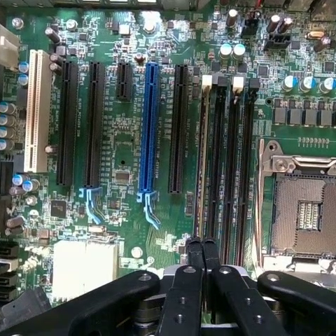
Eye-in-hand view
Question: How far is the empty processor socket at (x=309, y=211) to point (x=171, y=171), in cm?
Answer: ~10.1 cm.

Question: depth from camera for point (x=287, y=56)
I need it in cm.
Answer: ~19.1 cm.

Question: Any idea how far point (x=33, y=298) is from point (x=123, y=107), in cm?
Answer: ~13.5 cm.

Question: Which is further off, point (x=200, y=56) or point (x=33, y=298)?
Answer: Point (x=200, y=56).

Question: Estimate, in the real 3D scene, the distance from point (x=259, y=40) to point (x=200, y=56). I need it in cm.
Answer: ~4.3 cm.

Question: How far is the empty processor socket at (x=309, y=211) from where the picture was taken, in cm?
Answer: ~18.8 cm.

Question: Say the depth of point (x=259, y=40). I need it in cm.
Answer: ~19.3 cm.

